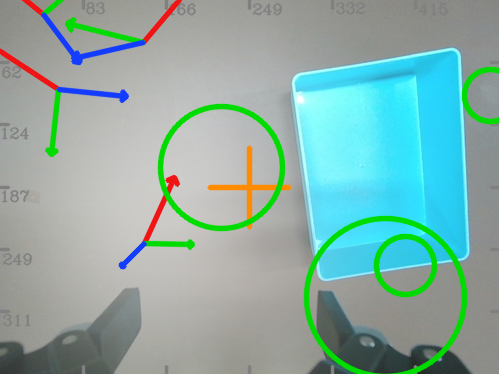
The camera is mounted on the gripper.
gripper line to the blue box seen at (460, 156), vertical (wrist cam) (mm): 74 up
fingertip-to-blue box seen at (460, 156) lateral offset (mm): 328 to the right
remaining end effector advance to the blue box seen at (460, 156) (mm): 293
